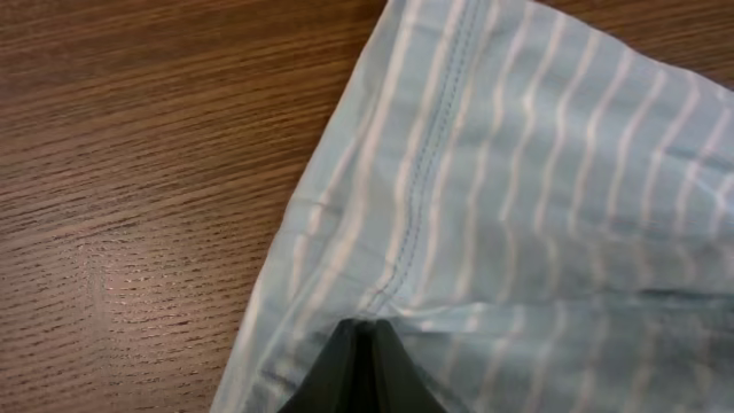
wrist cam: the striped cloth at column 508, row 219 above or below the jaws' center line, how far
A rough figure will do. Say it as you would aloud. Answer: Up: twenty-three millimetres
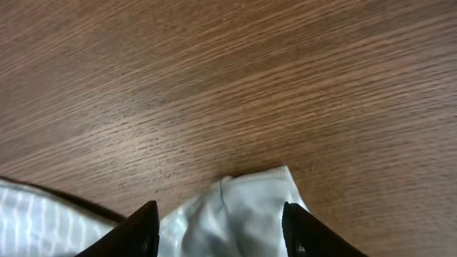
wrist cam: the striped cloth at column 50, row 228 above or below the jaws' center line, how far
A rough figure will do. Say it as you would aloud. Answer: Down: fifty-two millimetres
